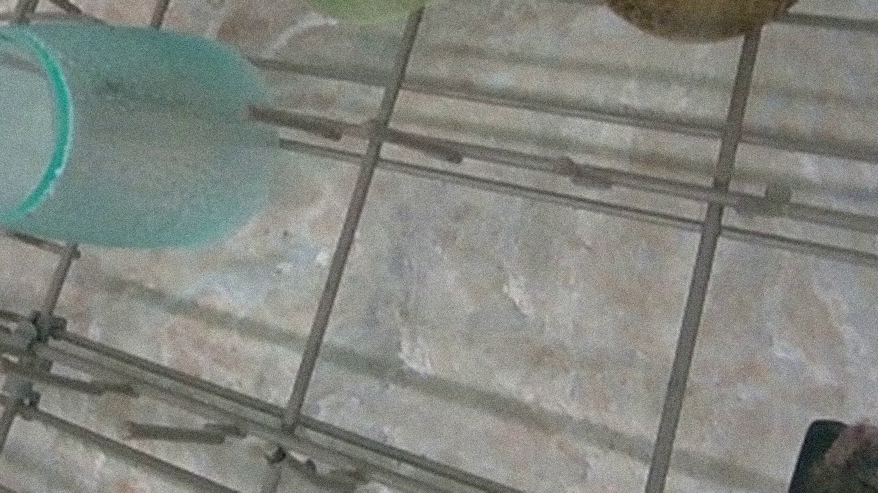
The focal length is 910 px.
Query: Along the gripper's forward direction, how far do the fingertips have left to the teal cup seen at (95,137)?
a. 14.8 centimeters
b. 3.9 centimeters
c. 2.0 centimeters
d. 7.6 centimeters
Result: a. 14.8 centimeters
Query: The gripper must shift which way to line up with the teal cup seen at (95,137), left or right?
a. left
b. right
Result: a. left
